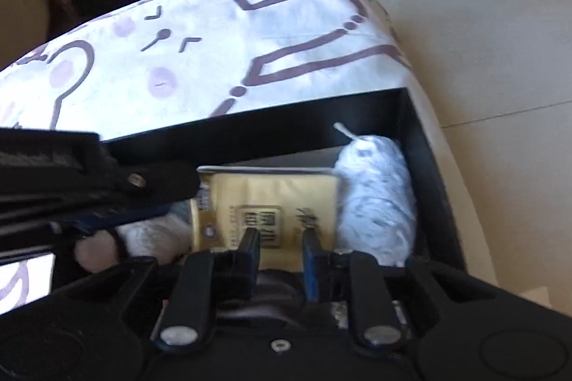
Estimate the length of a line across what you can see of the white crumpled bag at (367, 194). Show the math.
True size: about 3.8 cm
Edge pixels: (339, 195), (413, 193)
Size in pixels = sqrt((413 - 339)^2 + (195 - 193)^2) = 74 px
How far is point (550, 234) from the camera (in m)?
0.321
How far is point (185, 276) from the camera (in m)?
0.077
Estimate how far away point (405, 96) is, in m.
0.167
